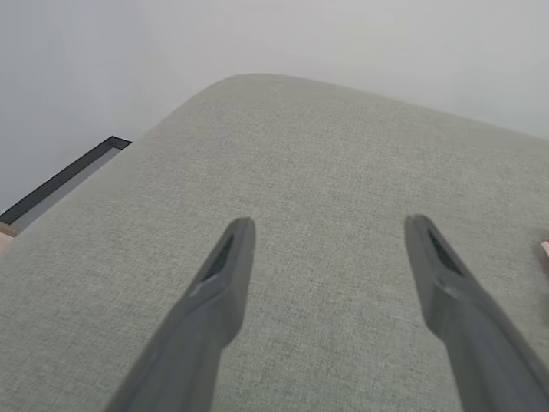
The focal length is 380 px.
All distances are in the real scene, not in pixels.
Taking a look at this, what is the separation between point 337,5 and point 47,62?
566 millimetres

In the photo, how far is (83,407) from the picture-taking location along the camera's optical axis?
189 mm

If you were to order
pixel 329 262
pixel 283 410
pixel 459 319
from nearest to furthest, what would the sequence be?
1. pixel 459 319
2. pixel 283 410
3. pixel 329 262

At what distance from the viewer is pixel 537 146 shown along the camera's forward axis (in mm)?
365

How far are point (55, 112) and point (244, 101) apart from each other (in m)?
0.579

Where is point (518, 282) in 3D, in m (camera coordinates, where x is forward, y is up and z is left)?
(0.230, -0.051, -0.158)

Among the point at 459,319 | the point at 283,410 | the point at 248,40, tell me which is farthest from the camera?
the point at 248,40

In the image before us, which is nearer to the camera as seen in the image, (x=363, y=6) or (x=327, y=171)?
(x=327, y=171)

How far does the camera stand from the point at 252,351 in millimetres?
205

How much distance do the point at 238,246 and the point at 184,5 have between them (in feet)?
2.211

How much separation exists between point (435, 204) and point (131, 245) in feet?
0.719

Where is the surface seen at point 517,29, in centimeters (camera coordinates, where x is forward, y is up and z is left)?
(46.7, 25.0, -34.3)

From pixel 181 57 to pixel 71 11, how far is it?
0.230 metres

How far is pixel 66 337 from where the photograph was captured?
0.215 metres

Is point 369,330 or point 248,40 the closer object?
point 369,330

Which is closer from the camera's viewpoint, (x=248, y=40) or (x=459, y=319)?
(x=459, y=319)

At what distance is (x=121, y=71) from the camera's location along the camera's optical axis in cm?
81.0

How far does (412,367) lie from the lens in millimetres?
196

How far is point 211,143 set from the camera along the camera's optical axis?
351 millimetres

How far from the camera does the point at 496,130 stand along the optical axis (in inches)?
15.39

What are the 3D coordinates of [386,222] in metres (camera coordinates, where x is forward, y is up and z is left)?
(0.268, -0.012, -0.081)

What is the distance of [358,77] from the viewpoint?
598 mm

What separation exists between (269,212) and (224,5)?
0.482 meters
